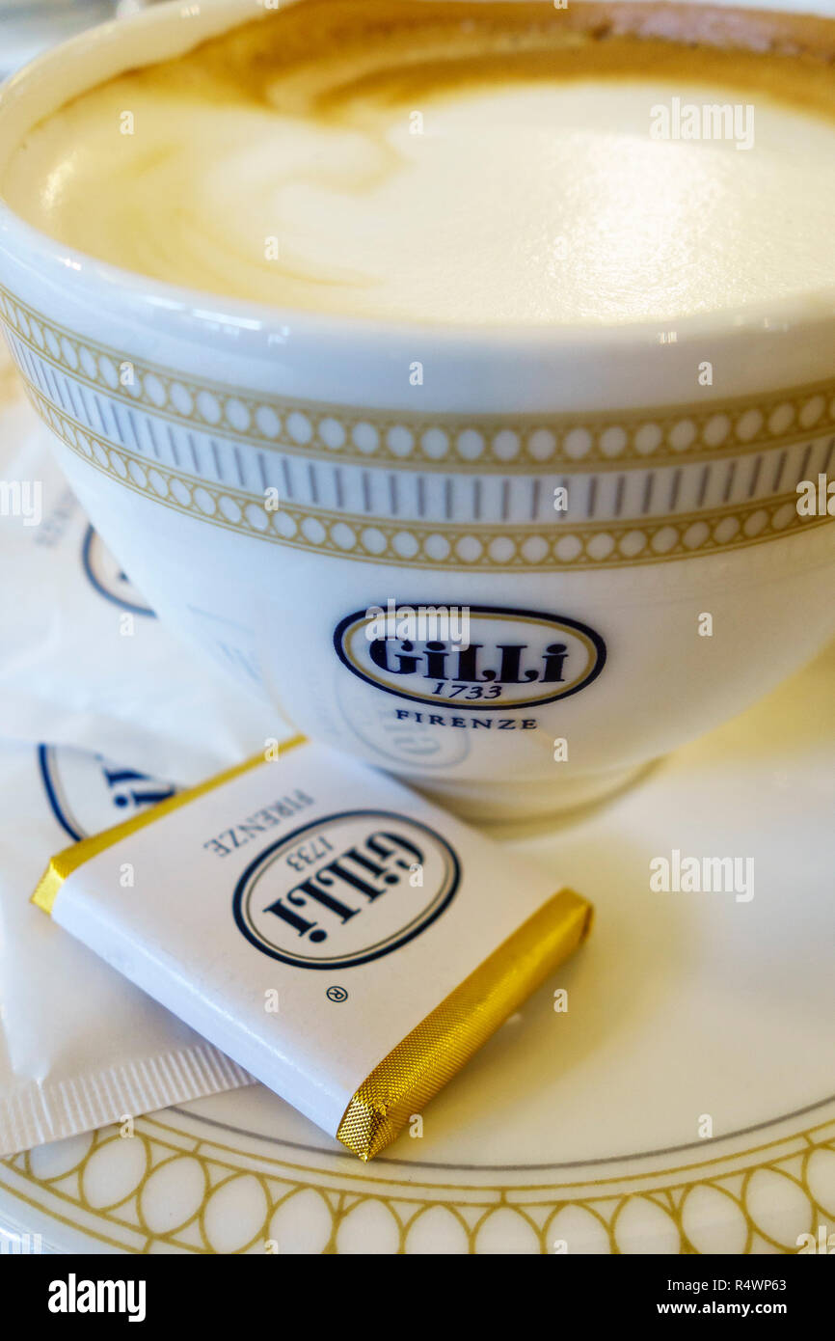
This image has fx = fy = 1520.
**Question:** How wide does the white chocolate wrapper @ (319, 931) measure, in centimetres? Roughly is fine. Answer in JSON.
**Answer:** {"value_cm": 3}

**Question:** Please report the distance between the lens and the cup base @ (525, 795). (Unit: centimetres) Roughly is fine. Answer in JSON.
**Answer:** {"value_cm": 13}

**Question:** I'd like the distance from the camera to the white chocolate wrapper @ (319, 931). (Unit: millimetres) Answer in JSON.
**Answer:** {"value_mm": 120}

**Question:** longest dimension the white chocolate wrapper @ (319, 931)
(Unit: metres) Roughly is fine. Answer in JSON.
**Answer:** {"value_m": 0.04}

